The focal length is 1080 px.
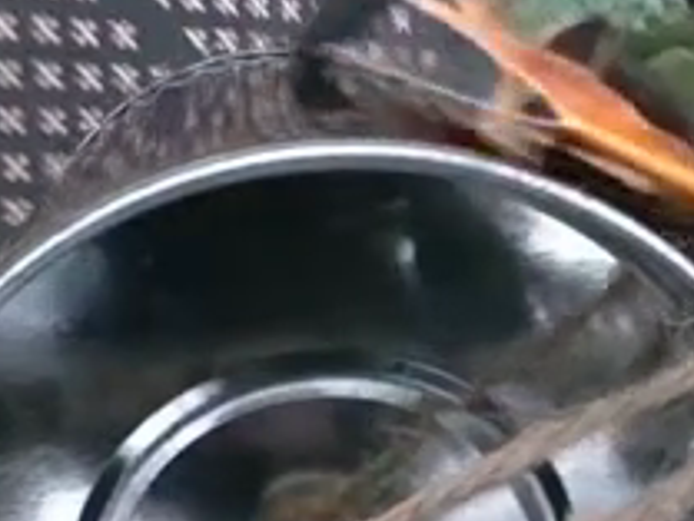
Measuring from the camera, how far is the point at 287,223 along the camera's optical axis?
7.8 centimetres

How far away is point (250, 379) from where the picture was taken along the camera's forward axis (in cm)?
8.2

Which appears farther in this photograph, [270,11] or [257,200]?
[270,11]

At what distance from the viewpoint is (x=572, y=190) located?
3.09 inches

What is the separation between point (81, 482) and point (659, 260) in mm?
46

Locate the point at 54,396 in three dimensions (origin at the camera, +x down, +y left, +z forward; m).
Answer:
(0.010, 0.022, 0.079)

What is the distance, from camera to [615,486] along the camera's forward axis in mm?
86

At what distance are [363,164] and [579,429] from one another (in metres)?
0.028

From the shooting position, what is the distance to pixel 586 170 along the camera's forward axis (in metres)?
0.085

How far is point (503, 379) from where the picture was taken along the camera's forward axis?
0.275 feet

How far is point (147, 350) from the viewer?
8.0cm

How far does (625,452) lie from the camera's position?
0.085 meters

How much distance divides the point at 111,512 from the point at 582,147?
0.046m

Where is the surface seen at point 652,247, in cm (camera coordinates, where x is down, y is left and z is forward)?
(-0.1, -2.1, 8.0)

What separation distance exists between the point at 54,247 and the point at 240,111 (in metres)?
0.020

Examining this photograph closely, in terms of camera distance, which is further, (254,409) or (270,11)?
(270,11)

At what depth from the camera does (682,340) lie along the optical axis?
0.082m

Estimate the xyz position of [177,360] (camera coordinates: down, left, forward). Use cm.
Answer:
(0.8, 1.3, 8.1)
